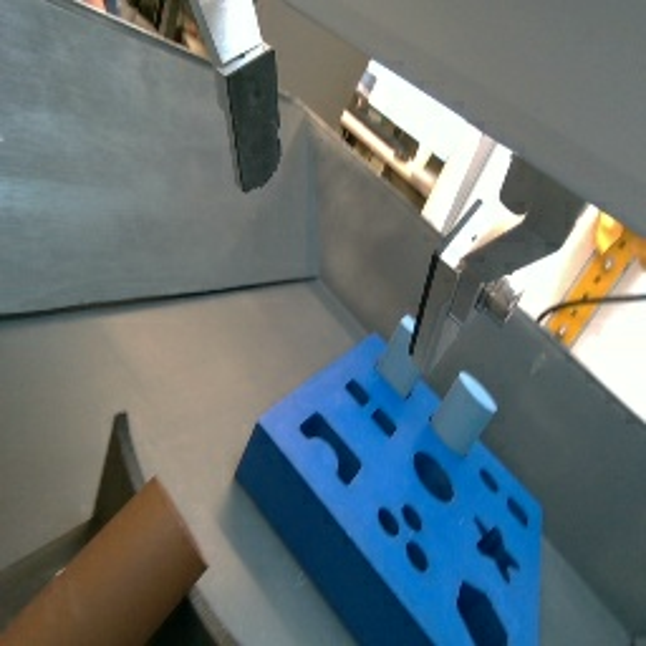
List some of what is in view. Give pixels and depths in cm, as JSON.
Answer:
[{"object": "cube", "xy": [397, 372], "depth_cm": 41.6}, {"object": "fixture", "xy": [119, 458], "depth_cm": 20.7}, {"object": "cylinder", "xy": [468, 410], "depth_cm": 38.3}]

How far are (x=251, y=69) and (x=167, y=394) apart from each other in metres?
0.25

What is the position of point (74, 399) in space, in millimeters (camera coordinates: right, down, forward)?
(-177, 42, 287)

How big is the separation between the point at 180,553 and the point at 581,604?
471mm

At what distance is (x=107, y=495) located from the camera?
219 mm

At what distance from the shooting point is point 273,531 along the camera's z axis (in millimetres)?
301

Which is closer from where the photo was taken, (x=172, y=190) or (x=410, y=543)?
(x=410, y=543)

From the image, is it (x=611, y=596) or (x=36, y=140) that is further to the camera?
(x=611, y=596)

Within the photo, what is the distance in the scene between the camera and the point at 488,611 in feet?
0.95

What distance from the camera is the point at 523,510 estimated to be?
0.40 meters

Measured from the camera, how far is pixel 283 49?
1.12 meters

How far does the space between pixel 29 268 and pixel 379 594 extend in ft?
1.06

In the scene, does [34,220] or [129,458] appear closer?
[129,458]

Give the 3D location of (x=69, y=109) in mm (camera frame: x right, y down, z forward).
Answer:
(-219, -142, 347)

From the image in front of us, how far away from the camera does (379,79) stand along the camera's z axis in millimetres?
1989

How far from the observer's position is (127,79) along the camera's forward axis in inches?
15.48

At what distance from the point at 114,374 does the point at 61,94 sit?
0.633 feet

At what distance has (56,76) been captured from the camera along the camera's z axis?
341 millimetres
